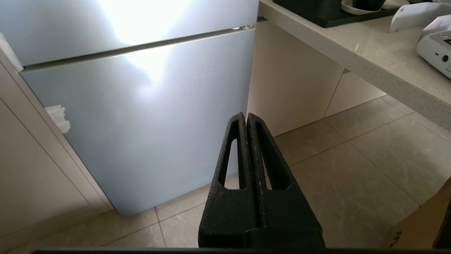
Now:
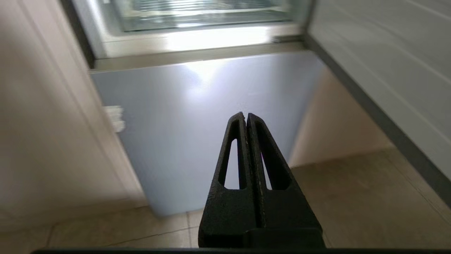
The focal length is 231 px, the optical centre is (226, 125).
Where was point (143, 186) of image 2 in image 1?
[103, 189]
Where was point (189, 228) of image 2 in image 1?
[159, 221]
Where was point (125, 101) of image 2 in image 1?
[63, 100]
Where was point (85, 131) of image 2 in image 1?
[27, 140]
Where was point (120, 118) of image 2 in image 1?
[64, 117]
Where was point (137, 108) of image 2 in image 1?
[81, 105]
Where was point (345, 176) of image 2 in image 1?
[297, 147]
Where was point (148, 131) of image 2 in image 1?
[97, 128]
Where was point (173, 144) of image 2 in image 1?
[127, 138]
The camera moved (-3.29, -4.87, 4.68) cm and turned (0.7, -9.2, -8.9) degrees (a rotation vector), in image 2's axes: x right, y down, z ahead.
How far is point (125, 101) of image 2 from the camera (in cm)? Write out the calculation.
Same point in image 1: (63, 100)
Lens distortion: small
With the camera's turn undone = (63, 100) rotated by (-0.7, 9.2, 8.9) degrees = (118, 85)
Disparity in y = 85 - 101 = -16 px
Pixels from centre = 85 - 125 = -40 px
Depth = (focal length * move down - pixels from centre * move ahead) / disparity = (231 * (-4.87) - (-40) * 4.68) / (-16) = (-1124.97 - (-187.2)) / (-16) = -937.77 / (-16) = 58.6 cm
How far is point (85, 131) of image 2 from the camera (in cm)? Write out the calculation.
Same point in image 1: (27, 140)
Lens distortion: small
With the camera's turn undone = (27, 140) rotated by (-0.7, 9.2, 8.9) degrees = (84, 116)
Disparity in y = 116 - 131 = -15 px
Pixels from centre = 116 - 125 = -9 px
Depth = (focal length * move down - pixels from centre * move ahead) / disparity = (231 * (-4.87) - (-9) * 4.68) / (-15) = (-1124.97 - (-42.12)) / (-15) = -1082.85 / (-15) = 72.2 cm
